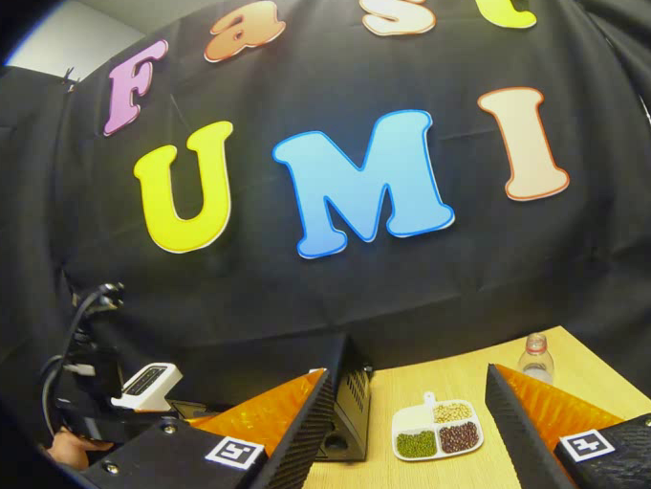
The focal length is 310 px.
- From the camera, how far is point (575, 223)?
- ~52.2 cm
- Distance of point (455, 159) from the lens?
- ~56.1 cm
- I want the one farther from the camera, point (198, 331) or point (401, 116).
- Point (198, 331)
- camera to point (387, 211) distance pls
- ~60.1 cm
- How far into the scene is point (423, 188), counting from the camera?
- ~57.7 cm
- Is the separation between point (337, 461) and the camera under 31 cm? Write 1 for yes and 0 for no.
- 0
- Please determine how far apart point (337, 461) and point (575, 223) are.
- ~75.8 cm
